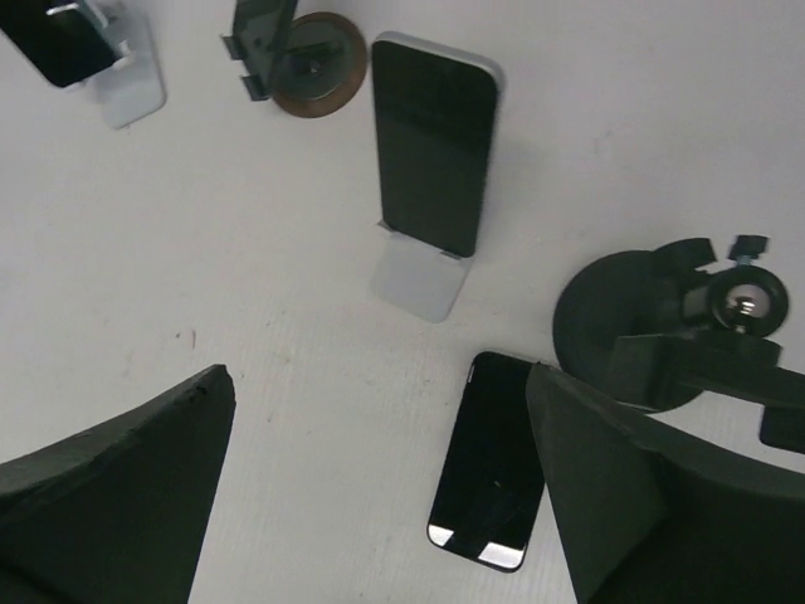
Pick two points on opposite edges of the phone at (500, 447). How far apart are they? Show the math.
Physical size ≈ 14.5 cm
Endpoints: (471, 558), (524, 362)
Size in pixels = √((524 - 471)² + (558 - 362)²) = 203 px
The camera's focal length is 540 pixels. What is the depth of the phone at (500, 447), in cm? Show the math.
Depth = focal length · physical size / size in pixels = 540 · 14.5 / 203 = 38.6 cm
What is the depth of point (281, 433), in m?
0.438
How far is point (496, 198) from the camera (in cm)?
41.4
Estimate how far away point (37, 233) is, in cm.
52.2
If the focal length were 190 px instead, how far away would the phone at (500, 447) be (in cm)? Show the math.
Depth = focal length · physical size / size in pixels = 190 · 14.5 / 203 = 13.6 cm
